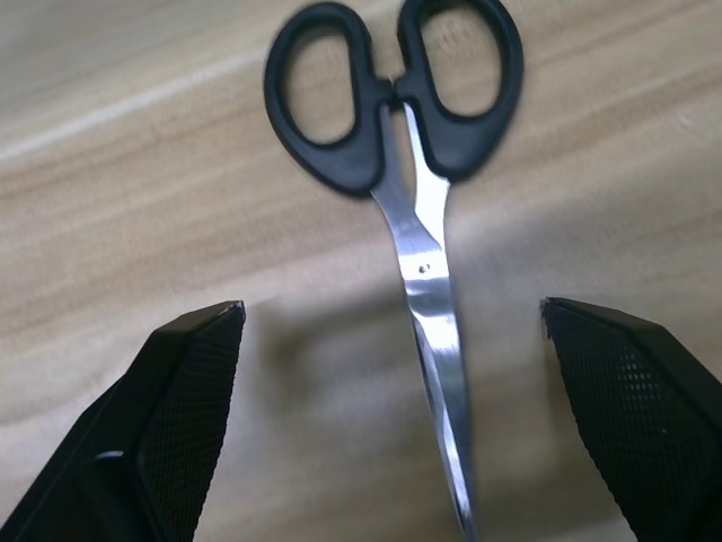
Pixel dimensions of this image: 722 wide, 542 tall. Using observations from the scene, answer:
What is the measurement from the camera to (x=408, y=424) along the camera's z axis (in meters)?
0.11

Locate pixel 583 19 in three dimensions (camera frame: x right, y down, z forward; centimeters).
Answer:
(6.0, -6.8, 11.8)

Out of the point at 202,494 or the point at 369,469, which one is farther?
the point at 369,469

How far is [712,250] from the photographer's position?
0.11 metres

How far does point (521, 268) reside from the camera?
0.11 meters

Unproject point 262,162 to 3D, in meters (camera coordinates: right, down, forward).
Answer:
(-0.028, -0.032, 0.126)

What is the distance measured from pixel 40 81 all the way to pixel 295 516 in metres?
0.15

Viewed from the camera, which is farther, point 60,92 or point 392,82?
point 60,92

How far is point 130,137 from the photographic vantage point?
134 millimetres

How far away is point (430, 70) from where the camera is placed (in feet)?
0.38

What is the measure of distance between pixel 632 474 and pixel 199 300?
0.350 ft

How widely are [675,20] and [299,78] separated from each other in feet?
0.33

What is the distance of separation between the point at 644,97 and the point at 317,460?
0.13 metres

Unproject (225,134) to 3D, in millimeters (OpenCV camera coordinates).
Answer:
(-40, -40, 129)

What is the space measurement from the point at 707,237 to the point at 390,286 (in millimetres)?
79

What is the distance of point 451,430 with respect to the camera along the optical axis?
0.351ft

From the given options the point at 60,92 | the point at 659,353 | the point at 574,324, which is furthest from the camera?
the point at 60,92

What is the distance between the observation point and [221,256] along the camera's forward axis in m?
0.12

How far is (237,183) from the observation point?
0.13m

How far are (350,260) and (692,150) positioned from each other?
91mm

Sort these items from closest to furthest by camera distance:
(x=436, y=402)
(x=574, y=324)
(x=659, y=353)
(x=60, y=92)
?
(x=659, y=353), (x=574, y=324), (x=436, y=402), (x=60, y=92)

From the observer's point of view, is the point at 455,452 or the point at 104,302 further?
the point at 104,302

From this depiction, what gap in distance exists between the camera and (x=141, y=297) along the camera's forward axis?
0.13m
